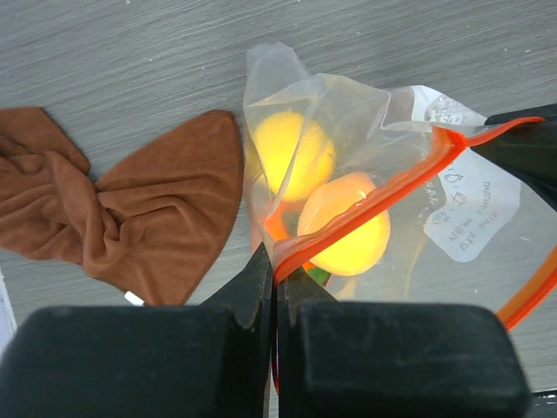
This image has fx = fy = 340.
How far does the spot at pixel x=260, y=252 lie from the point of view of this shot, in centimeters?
13.2 centimeters
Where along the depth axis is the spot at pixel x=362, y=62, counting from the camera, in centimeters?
37.3 centimeters
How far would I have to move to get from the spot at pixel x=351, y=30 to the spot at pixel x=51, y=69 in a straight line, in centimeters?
36.6 centimeters
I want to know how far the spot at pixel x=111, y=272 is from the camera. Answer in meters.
0.425 meters
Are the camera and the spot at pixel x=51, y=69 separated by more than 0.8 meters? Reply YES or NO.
NO
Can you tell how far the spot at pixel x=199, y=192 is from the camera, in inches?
15.9 inches
